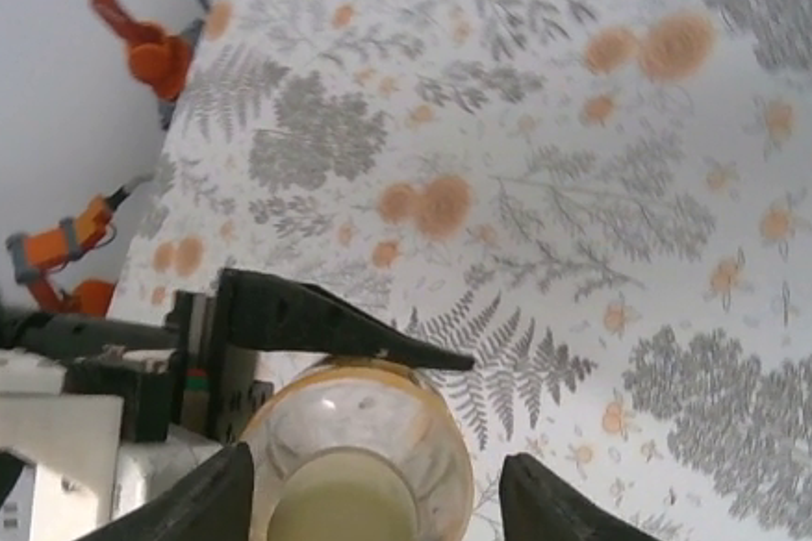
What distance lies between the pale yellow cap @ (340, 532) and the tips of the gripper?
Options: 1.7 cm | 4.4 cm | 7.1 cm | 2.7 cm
1.7 cm
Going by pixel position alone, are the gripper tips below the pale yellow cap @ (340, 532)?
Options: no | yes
no
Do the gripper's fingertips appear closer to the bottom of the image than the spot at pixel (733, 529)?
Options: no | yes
no
